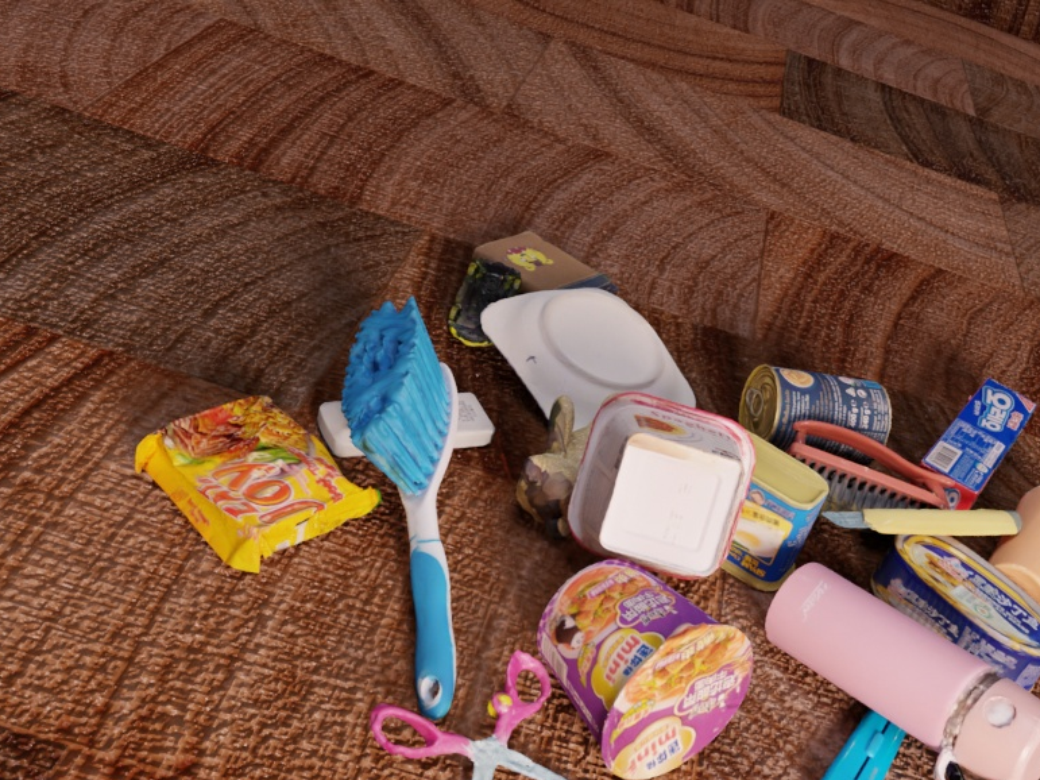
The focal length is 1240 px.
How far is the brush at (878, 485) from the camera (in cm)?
99.7
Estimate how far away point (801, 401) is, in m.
1.019
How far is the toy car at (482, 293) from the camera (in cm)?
107.6
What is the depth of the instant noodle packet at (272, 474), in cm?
81.1
